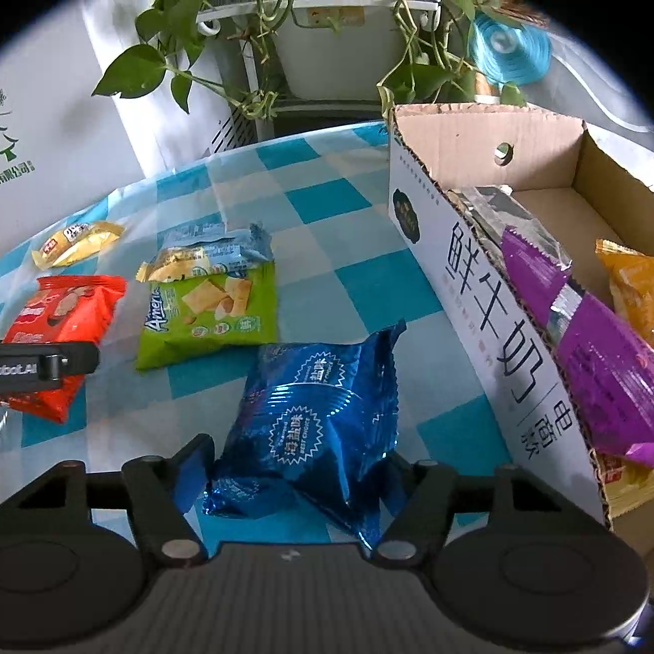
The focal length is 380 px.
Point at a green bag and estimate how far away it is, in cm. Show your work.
Location: (196, 316)
Opposite edges: (144, 326), (277, 303)
Apparent size = sqrt((277 - 144)^2 + (326 - 303)^2) = 135 px
True size: about 7.7 cm
Distance = focal length * true size / apparent size = 380 * 7.7 / 135 = 21.7 cm
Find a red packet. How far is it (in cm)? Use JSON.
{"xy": [70, 307], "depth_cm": 19.7}
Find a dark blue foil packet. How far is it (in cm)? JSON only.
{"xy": [314, 430], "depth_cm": 10.3}
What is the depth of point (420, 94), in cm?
27.0
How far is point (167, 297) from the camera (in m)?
0.21
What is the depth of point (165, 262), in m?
0.21
